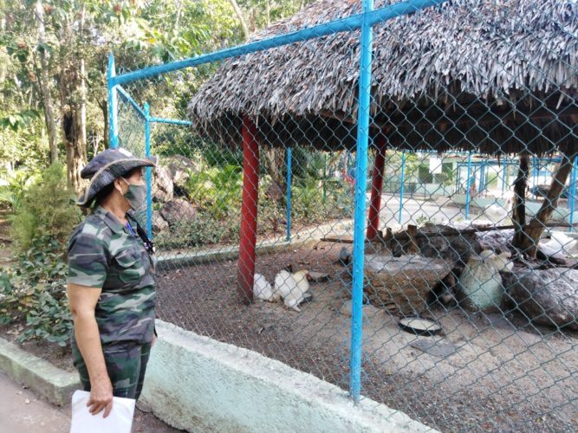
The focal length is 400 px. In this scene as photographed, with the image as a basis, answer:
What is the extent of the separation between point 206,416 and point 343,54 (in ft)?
8.74

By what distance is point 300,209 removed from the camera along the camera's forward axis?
9.53m

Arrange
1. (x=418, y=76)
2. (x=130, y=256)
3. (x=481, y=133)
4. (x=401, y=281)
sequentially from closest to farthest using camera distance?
(x=130, y=256)
(x=418, y=76)
(x=401, y=281)
(x=481, y=133)

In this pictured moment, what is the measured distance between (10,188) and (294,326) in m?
10.9

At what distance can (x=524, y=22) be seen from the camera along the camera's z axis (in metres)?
2.77

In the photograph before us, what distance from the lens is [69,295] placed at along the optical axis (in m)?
1.60

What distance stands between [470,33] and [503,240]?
3683 mm

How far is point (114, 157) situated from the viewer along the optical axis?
1736 mm

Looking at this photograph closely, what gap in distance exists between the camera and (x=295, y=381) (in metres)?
2.08

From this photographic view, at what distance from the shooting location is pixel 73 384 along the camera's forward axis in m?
2.95

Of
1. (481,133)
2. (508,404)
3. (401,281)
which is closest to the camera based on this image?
(508,404)

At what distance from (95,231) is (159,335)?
1379 mm

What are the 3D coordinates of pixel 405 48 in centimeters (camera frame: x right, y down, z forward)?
(85, -122, 295)

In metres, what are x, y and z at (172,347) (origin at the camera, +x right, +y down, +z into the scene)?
(-0.76, 0.86, 2.64)

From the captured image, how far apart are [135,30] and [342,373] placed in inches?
280

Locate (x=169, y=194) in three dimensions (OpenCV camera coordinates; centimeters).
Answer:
(-273, -50, 922)

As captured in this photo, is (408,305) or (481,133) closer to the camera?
(408,305)

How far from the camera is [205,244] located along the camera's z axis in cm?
719

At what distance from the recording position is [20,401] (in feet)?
9.86

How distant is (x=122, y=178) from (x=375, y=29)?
248 cm

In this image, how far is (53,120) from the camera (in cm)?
921

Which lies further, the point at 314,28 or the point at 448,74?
the point at 448,74
